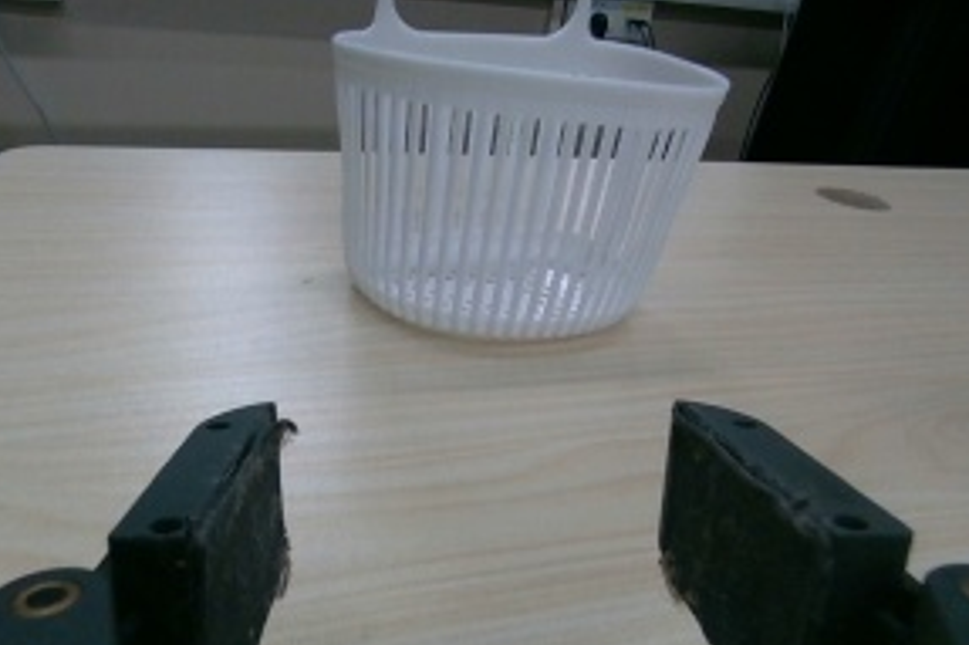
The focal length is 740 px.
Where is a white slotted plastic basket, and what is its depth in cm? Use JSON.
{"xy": [525, 140], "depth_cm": 23.5}
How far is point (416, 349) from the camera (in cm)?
27.1
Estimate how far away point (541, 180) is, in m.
0.244
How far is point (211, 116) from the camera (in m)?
1.515
